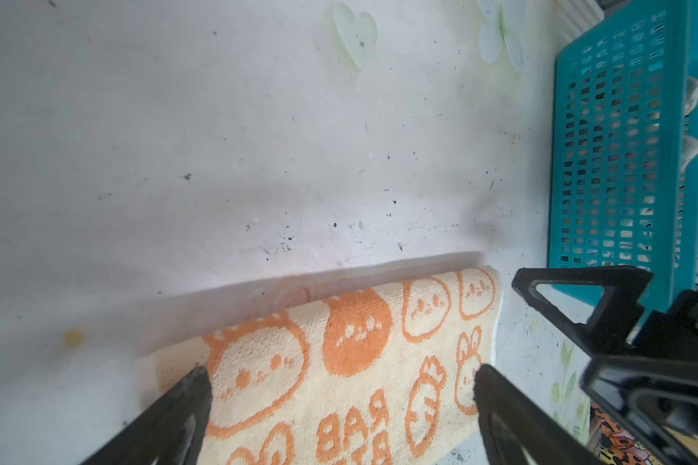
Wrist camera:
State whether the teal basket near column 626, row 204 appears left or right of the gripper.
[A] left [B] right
B
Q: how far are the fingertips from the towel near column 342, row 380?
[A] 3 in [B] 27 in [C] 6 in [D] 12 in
A
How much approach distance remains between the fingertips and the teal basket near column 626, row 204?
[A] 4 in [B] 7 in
B
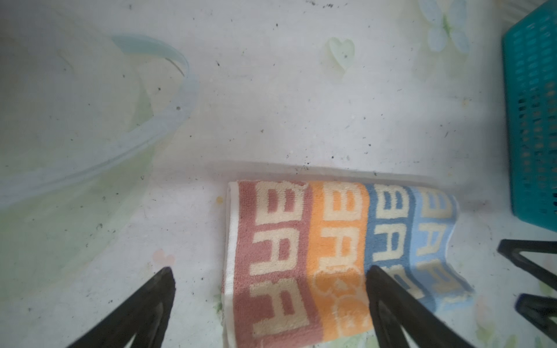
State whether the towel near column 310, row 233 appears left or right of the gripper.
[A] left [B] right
B
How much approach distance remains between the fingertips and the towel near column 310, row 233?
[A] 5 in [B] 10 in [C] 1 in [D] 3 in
D
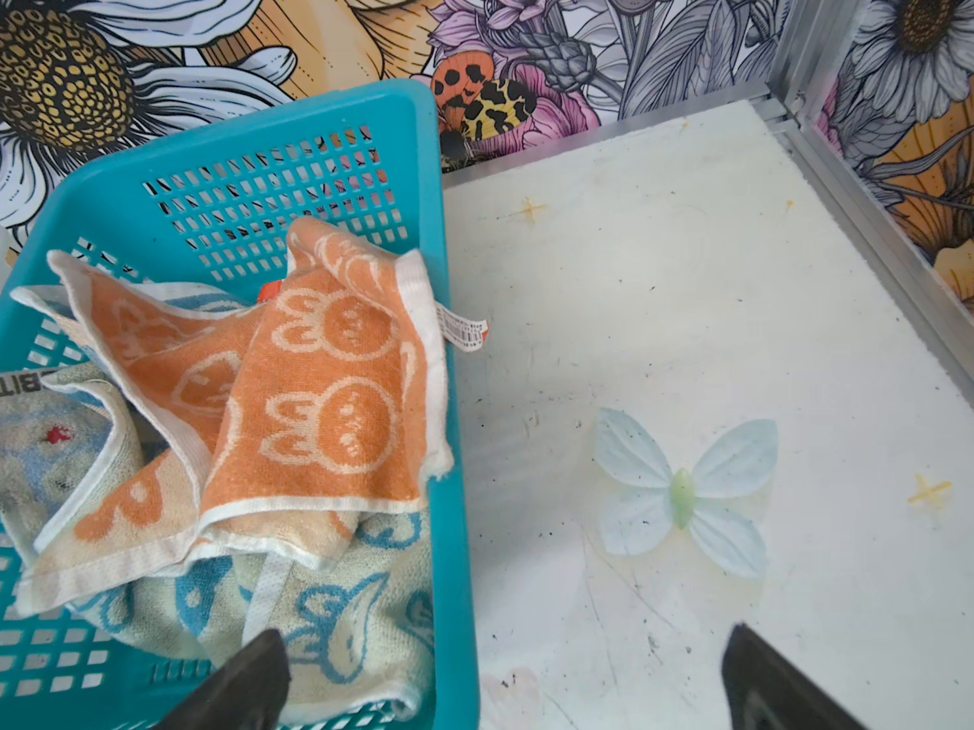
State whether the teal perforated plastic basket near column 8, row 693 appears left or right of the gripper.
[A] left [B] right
A
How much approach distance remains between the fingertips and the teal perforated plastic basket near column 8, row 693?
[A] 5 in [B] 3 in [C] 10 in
B
